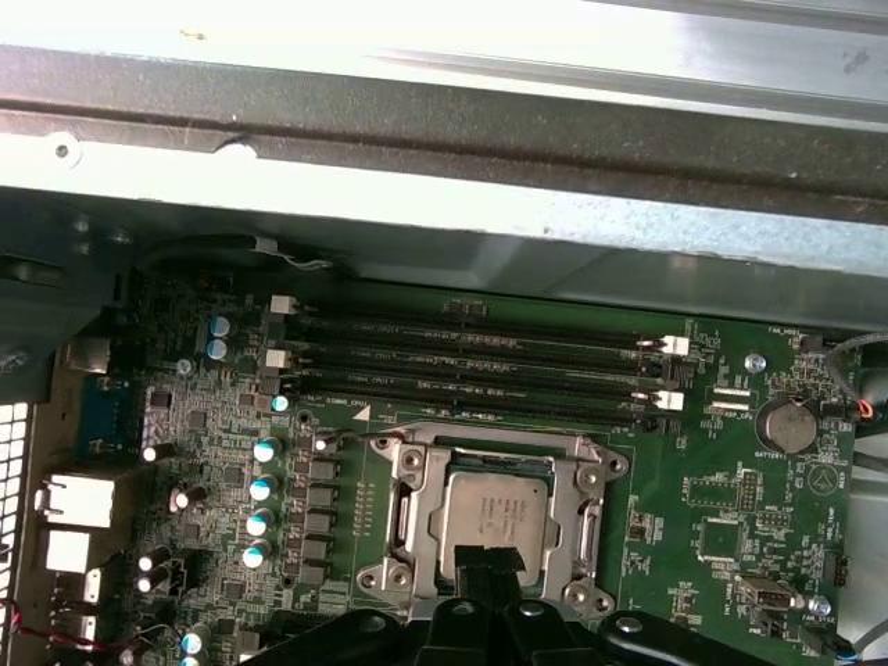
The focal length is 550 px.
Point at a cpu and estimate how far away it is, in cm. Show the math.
Pixel: (490, 523)
Endpoints: (442, 523), (545, 529)
Apparent size = sqrt((545 - 442)^2 + (529 - 523)^2) = 103 px
Physical size ≈ 4.0 cm
Depth = focal length * physical size / apparent size = 550 * 4.0 / 103 = 21.4 cm
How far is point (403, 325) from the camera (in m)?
0.22
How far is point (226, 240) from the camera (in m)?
0.17
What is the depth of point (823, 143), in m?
0.07
